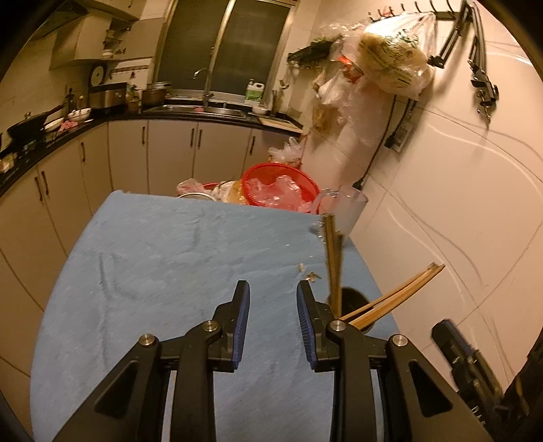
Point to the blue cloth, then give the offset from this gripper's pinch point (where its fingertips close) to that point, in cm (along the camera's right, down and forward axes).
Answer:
(170, 258), offset (-19.1, 1.3, 23.1)

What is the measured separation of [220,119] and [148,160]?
1.986 ft

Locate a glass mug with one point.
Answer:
[350, 211]

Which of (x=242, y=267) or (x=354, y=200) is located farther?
(x=354, y=200)

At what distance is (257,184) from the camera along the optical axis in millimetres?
755

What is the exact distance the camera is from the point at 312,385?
0.815 feet

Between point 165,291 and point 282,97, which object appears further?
point 282,97

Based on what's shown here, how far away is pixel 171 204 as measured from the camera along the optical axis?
19.18 inches

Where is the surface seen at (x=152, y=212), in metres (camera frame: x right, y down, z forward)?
(-0.285, -0.051, 0.444)

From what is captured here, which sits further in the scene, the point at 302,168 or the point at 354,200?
the point at 302,168

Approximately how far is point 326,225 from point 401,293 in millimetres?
148

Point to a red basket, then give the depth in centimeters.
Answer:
[282,185], 79.2 centimeters

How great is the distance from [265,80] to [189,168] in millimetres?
1094

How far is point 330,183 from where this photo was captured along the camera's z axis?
925mm

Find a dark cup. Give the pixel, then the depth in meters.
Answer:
(353, 299), 0.295 meters

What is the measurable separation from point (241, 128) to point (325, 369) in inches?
55.66

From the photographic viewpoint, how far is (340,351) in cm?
6.7

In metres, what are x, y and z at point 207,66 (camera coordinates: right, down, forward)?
(-0.570, -1.486, 1.349)

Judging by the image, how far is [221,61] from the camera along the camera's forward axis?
4.431 feet

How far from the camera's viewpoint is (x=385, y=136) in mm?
559

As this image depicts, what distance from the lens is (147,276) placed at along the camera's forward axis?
0.316 meters
